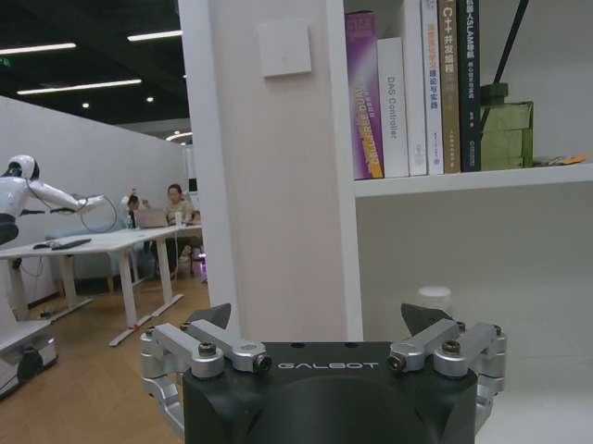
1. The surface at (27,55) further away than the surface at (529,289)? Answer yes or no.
yes
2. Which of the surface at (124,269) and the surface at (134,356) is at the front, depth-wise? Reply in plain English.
Of the surface at (124,269) and the surface at (134,356), the shallower in depth is the surface at (134,356).
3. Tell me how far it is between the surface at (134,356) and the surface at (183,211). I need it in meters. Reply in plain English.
A string stretched from the surface at (134,356) to the surface at (183,211) would measure 2.06 m.
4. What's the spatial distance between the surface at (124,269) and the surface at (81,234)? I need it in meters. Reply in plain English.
As the crow flies, the surface at (124,269) to the surface at (81,234) is 1.25 m.
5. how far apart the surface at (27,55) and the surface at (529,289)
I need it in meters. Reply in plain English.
The Euclidean distance from the surface at (27,55) to the surface at (529,289) measures 7.04 m.
